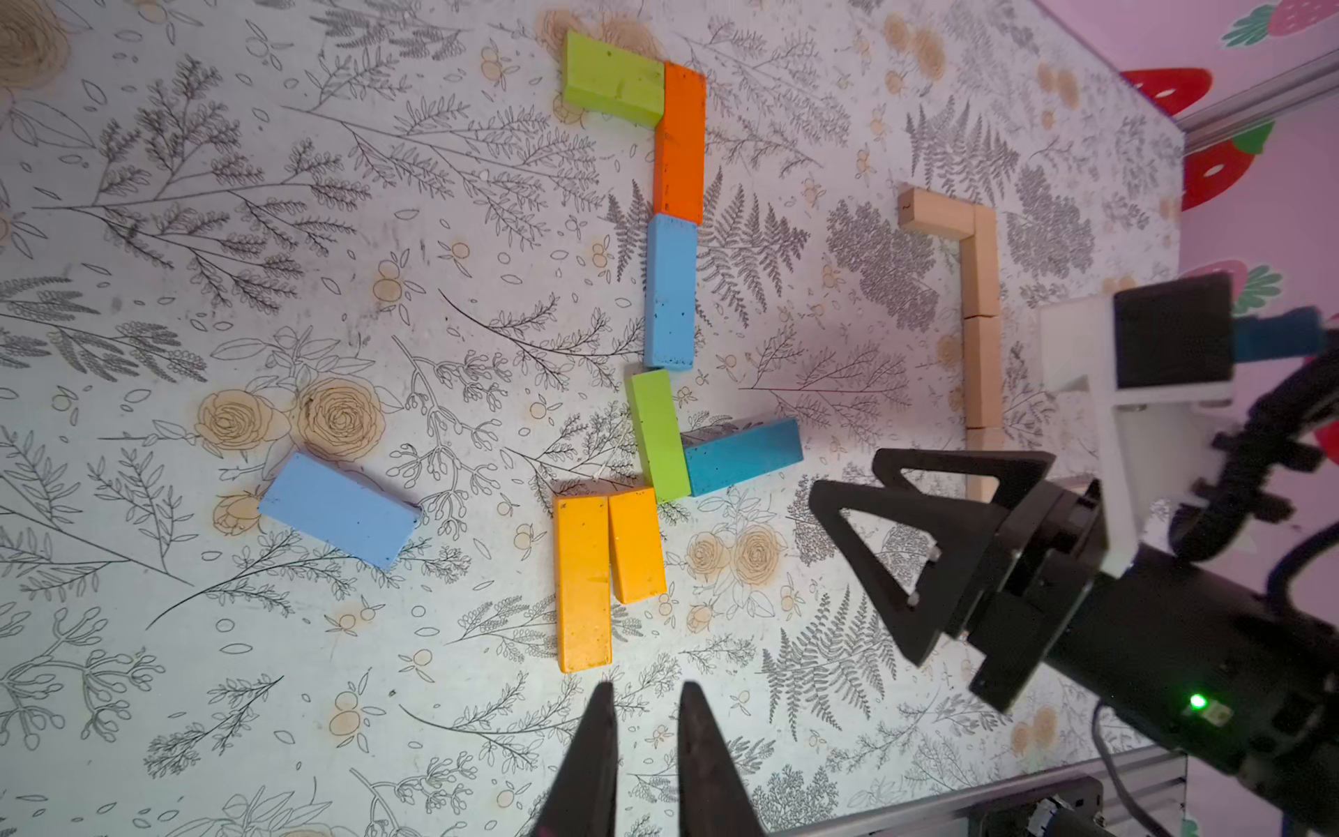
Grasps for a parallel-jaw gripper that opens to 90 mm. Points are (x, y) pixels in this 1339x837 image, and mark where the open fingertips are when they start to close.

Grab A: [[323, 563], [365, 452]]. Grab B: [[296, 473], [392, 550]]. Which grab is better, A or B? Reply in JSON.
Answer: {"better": "A", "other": "too_narrow"}

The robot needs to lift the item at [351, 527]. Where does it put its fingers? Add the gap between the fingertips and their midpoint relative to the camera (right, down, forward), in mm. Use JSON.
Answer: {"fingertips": [[315, 561], [379, 460]], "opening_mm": 51, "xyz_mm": [-146, 34, 224]}

